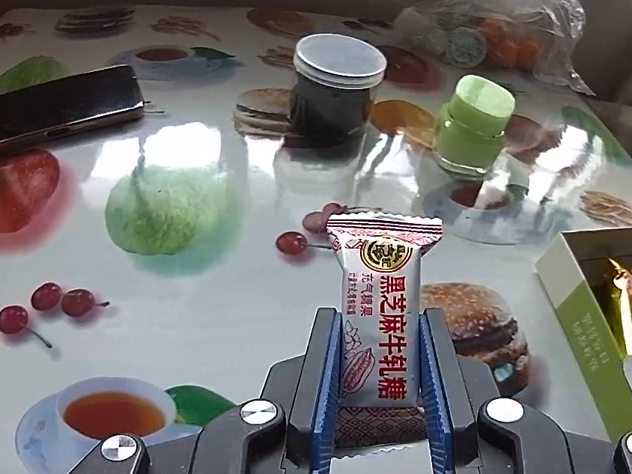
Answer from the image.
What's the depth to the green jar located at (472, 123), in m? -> 0.332 metres.
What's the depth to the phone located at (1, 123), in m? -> 0.263 metres.
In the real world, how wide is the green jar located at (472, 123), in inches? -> 2.1 inches.
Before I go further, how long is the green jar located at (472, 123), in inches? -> 3.1 inches.
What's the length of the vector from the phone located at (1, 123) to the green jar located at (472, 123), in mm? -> 364 millimetres.
